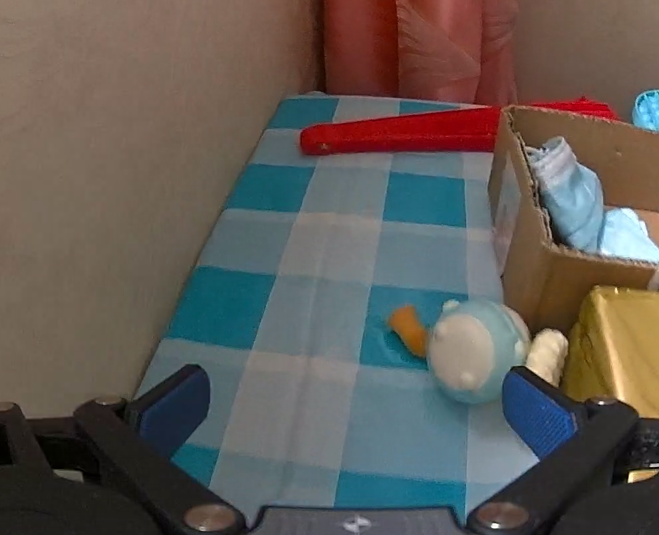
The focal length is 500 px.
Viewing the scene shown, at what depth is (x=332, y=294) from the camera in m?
0.280

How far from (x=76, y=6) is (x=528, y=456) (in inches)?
10.64

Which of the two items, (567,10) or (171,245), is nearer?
(171,245)

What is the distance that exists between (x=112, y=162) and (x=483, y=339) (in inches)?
7.07

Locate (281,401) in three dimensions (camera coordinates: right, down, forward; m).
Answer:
(-0.023, 0.065, 0.233)

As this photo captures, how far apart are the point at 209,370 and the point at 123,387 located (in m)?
0.046

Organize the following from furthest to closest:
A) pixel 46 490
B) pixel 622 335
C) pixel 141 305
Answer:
pixel 141 305 → pixel 622 335 → pixel 46 490

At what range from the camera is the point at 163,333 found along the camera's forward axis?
0.881ft

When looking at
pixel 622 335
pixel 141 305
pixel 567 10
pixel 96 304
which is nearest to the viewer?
pixel 622 335

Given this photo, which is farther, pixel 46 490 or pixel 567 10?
pixel 567 10

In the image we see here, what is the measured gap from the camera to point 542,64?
3.261 ft

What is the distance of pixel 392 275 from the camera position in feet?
0.945

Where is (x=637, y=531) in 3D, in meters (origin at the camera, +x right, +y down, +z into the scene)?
(0.038, 0.034, 0.047)

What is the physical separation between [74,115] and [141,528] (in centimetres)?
16.8

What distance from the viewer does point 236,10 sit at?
1.032 feet

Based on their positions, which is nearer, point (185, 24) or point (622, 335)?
point (622, 335)

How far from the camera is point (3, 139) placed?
13.5cm

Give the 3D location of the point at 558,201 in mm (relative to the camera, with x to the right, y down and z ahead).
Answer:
(116, -34, 231)

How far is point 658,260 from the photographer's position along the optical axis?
0.212 m

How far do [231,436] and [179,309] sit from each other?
9.0 centimetres

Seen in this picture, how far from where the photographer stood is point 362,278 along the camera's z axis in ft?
0.945

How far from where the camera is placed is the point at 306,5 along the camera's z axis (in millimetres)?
496

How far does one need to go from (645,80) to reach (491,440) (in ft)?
3.737
